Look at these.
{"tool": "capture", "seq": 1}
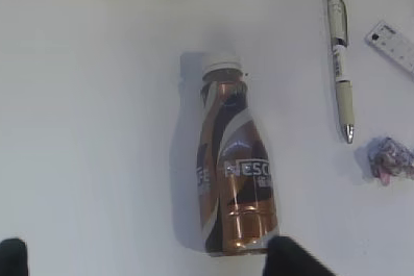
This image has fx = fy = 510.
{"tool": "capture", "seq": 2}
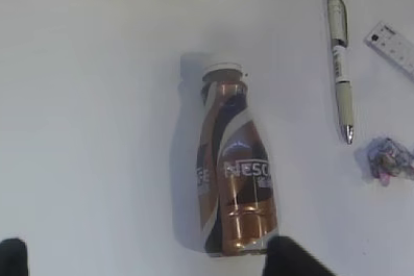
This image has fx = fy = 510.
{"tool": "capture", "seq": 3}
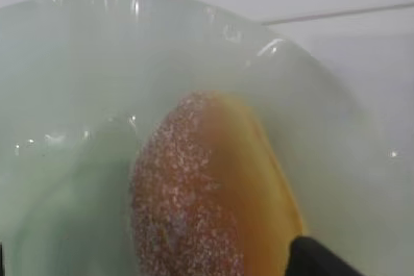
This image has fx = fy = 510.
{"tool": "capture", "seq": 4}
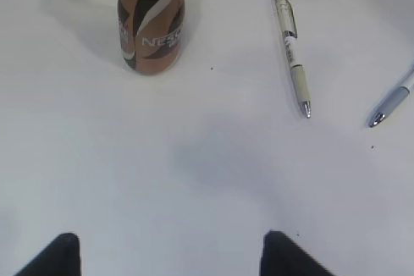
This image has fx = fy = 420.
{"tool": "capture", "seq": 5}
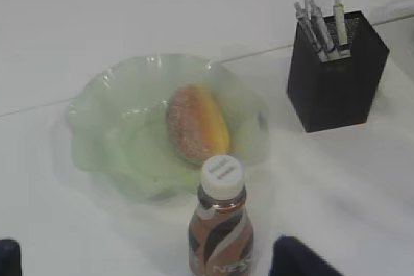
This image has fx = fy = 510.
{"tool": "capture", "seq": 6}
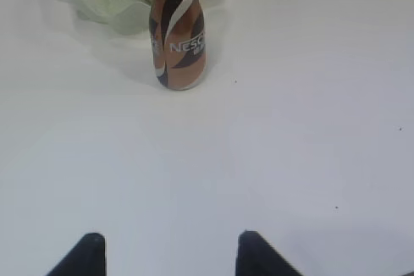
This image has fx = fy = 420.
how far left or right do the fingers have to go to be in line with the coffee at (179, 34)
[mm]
Right by 11 mm

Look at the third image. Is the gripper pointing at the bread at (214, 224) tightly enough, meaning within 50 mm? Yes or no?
Yes

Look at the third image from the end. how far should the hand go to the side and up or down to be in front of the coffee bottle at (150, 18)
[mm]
Left by 13 mm, up by 53 mm

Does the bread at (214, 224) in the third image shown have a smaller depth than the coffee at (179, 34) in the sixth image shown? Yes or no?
Yes

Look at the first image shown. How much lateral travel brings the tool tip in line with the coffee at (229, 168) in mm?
Right by 66 mm

